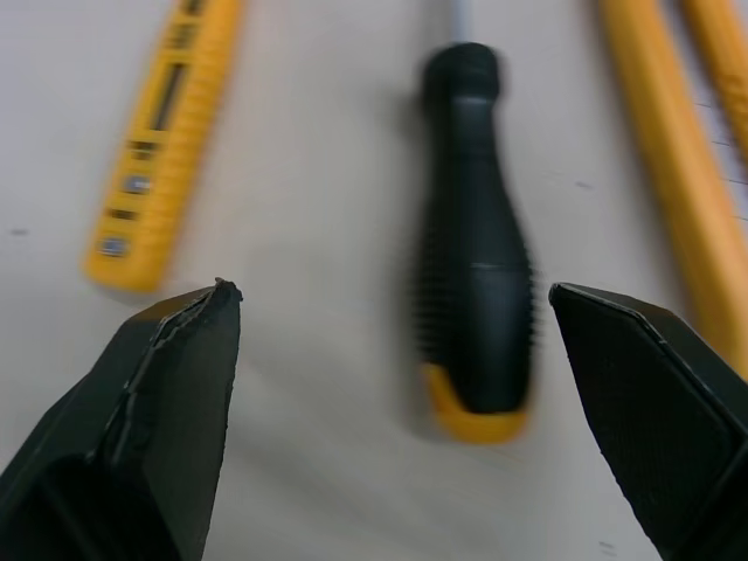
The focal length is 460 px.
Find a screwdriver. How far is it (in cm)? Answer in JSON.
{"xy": [473, 274], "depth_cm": 9.6}
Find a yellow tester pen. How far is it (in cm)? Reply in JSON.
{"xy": [152, 181], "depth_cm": 11.3}
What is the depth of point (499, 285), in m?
0.10
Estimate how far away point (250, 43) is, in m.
0.13
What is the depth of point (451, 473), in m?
0.10
